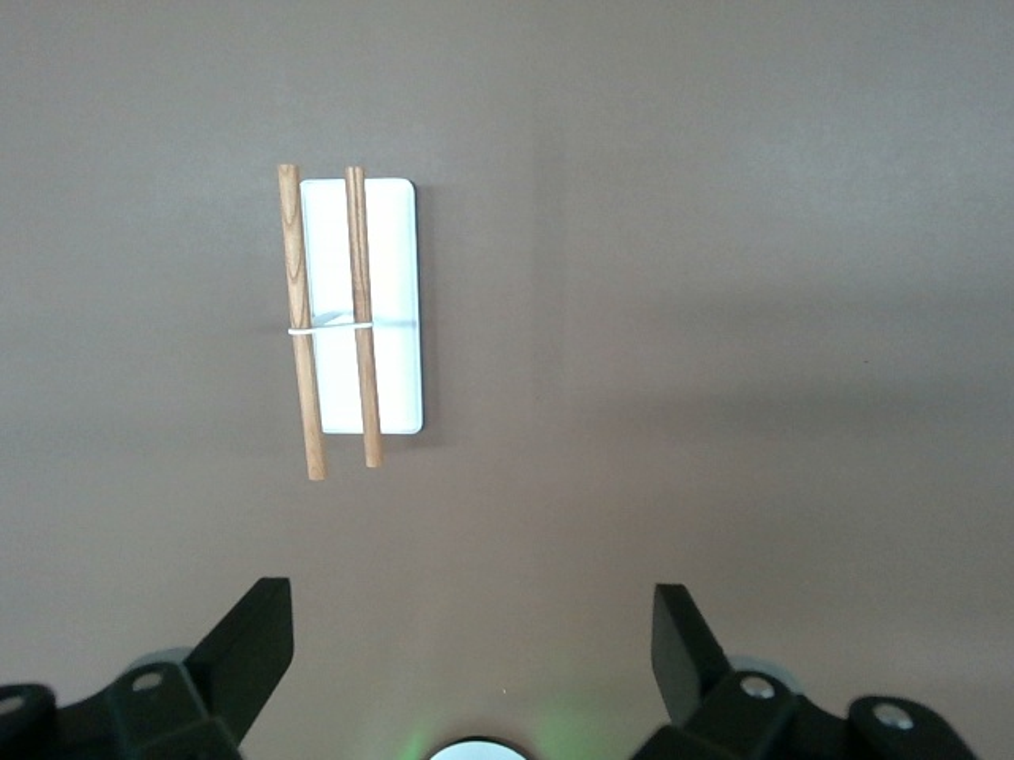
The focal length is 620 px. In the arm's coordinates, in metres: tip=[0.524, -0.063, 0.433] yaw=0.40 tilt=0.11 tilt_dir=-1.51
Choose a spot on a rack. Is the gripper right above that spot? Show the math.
Rack: at (357, 309)
Where the gripper would land: (518, 363)
Error right in the image ~ -0.123 m
Error up in the image ~ 0.061 m
Image right, in the arm's axes = (cos(yaw), sin(yaw)) = (cos(0.40), sin(0.40)) = (0.921, 0.389)
Image up, in the arm's axes = (-sin(yaw), cos(yaw)) = (-0.389, 0.921)
Move = error right * image right + error up * image up = -0.123 * (0.921, 0.389) + 0.061 * (-0.389, 0.921) = (-0.137, 0.008) m
Goal = tip + move = (0.524, -0.063) + (-0.137, 0.008) = (0.387, -0.055) m
Distance to move = sqrt((-0.137)**2 + 0.008**2) = 0.137 m
Lined up (within 0.02 m)? 0.137 >= 0.02, so no
